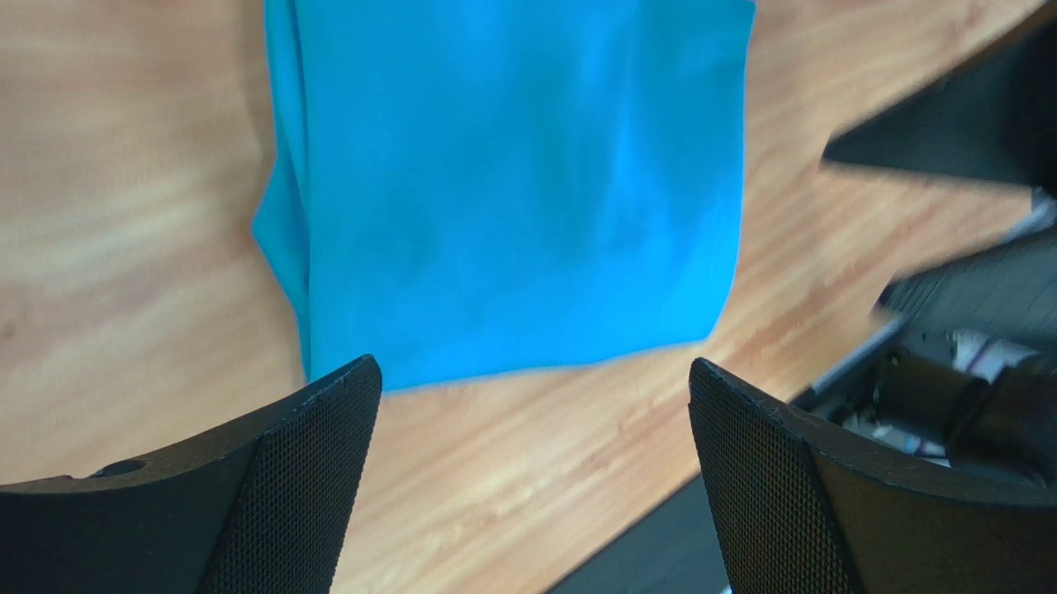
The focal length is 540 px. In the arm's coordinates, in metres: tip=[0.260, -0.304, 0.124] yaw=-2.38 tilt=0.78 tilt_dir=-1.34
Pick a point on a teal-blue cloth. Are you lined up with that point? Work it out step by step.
Teal-blue cloth: pixel (497, 223)
Spot straight below the gripper: (435, 302)
Error right in the picture: about 0.029 m
Error up in the picture: about 0.033 m
Picture right, in the arm's axes = (cos(yaw), sin(yaw)) = (cos(-2.38), sin(-2.38)) = (-0.724, -0.690)
Picture up, in the arm's axes = (-sin(yaw), cos(yaw)) = (0.690, -0.724)
Move = error right * picture right + error up * picture up = 0.029 * (-0.724, -0.690) + 0.033 * (0.690, -0.724) = (0.002, -0.044) m
New position = tip + move = (0.260, -0.304) + (0.002, -0.044) = (0.262, -0.348) m
Length of the move = sqrt(0.002^2 + (-0.044)^2) = 0.044 m
Lined up (within 0.02 m)? 0.044 >= 0.02, so no
